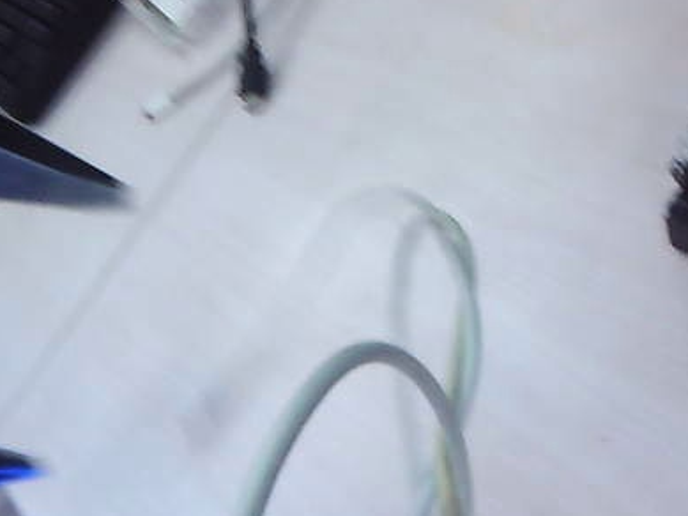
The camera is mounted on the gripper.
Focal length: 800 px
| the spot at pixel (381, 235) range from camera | 43.5 cm |
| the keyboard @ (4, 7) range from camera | 74.3 cm |
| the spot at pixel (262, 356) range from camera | 44.3 cm |
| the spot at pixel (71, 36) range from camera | 67.6 cm |
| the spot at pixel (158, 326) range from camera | 49.9 cm |
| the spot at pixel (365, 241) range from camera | 43.9 cm |
